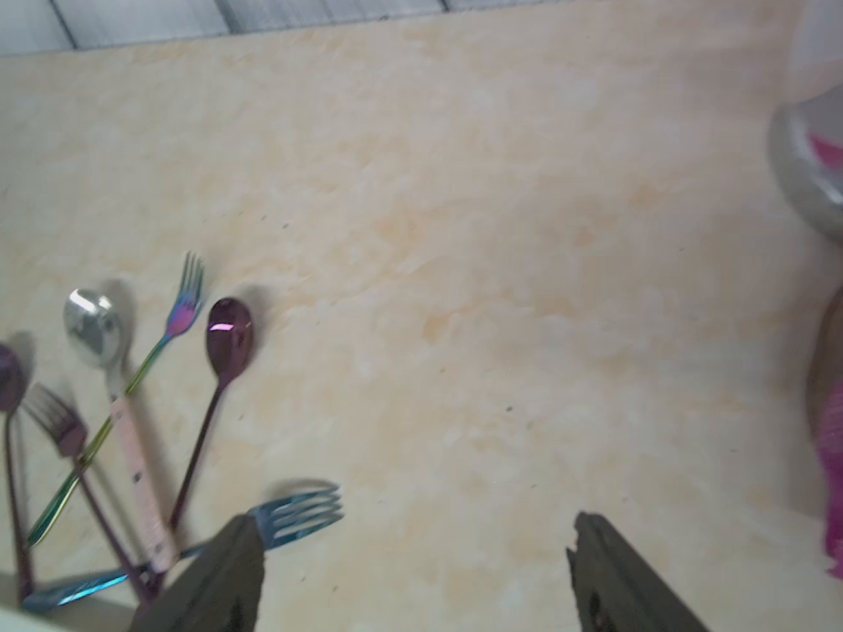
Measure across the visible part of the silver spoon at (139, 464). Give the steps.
True size ≈ 20.1 cm
Opposite edges: (81, 289), (173, 565)
Size in pixels = √((173 - 81)² + (565 - 289)²) = 291 px
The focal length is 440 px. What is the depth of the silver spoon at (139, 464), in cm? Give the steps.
Depth = focal length × true size / size in pixels = 440 × 20.1 / 291 = 30.4 cm
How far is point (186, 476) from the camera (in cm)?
27.5
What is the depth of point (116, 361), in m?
0.32
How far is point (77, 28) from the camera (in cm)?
53.6
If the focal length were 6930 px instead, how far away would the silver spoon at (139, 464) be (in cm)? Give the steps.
Depth = focal length × true size / size in pixels = 6930 × 20.1 / 291 = 478.7 cm
